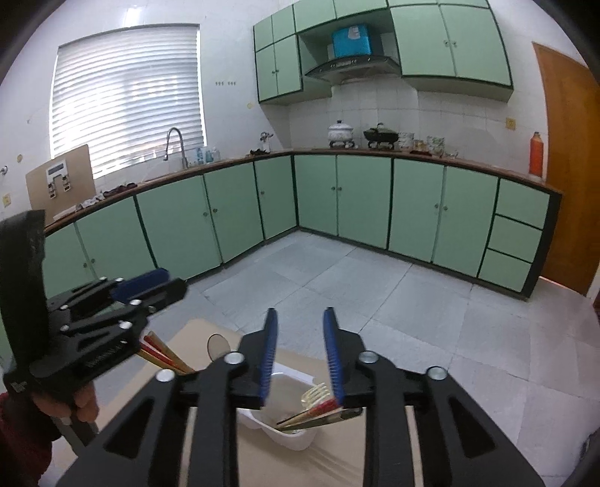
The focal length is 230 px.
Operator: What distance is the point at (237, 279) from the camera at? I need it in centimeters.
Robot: 157.9 centimeters
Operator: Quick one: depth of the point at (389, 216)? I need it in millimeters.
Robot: 1565 millimeters
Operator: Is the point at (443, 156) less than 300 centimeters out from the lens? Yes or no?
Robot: yes
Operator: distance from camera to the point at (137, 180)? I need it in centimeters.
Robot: 146.5 centimeters
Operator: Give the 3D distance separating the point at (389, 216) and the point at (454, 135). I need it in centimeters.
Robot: 92.6 centimeters
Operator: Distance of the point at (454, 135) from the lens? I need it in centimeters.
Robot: 135.2 centimeters
